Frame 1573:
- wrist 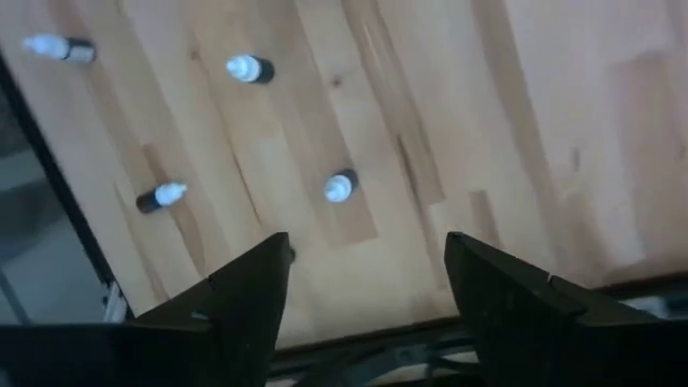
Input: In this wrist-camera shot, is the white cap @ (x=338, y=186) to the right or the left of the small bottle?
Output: right
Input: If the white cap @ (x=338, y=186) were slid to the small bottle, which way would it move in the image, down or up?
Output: up
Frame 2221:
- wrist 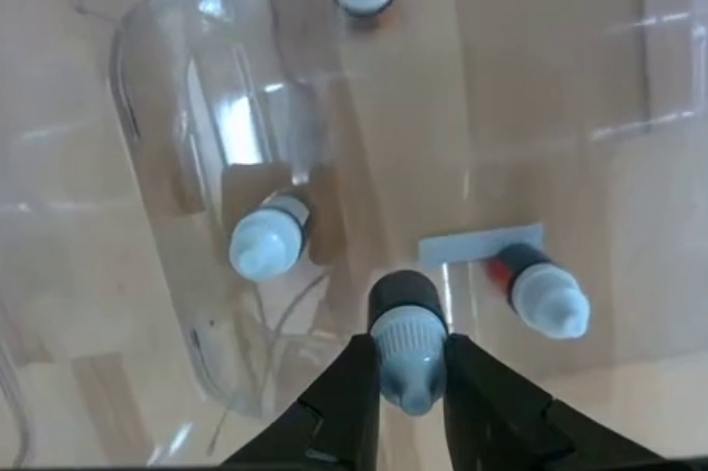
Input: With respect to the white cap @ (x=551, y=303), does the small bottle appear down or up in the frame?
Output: up
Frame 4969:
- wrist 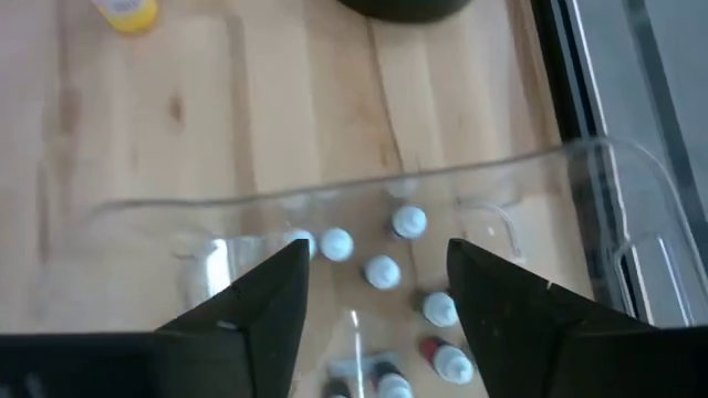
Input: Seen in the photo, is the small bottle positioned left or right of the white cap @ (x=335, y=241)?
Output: right
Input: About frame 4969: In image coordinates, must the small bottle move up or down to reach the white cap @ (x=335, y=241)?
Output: up
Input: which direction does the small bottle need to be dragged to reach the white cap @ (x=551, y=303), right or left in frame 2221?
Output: right
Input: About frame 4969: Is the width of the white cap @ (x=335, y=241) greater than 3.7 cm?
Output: nope
